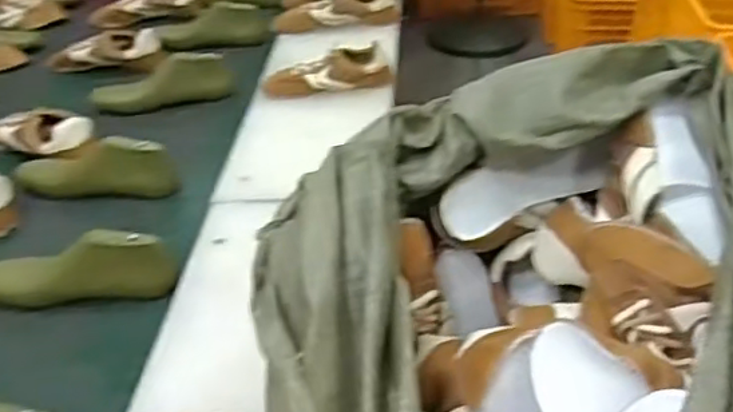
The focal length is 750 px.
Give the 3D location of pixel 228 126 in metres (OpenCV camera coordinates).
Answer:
(-0.263, -0.154, 1.465)

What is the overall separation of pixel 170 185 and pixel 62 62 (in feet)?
1.868

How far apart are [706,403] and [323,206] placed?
0.316 m

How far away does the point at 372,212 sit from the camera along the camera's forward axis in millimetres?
596

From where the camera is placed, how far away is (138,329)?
3.232 feet

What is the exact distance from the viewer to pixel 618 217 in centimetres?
66.2

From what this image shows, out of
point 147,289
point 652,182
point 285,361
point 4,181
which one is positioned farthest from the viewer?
point 4,181

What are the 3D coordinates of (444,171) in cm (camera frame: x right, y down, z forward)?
(7.5, -3.2, 70.1)

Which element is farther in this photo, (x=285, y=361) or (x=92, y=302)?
(x=92, y=302)

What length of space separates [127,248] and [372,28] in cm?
77.4

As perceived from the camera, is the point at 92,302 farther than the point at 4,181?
No

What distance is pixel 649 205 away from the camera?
0.642 metres

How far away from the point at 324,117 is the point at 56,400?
1.929 ft

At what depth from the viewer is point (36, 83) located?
156.3cm

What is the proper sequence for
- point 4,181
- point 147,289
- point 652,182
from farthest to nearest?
point 4,181, point 147,289, point 652,182

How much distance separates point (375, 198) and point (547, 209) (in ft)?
0.773

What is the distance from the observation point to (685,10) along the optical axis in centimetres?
180.6

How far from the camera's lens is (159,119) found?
1.440 metres

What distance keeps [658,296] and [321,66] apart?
2.736 ft

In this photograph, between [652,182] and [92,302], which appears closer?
[652,182]

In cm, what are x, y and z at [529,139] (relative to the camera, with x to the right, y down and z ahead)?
(15.2, -6.2, 68.4)

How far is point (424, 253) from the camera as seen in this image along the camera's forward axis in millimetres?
705

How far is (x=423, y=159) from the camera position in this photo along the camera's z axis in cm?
71.6
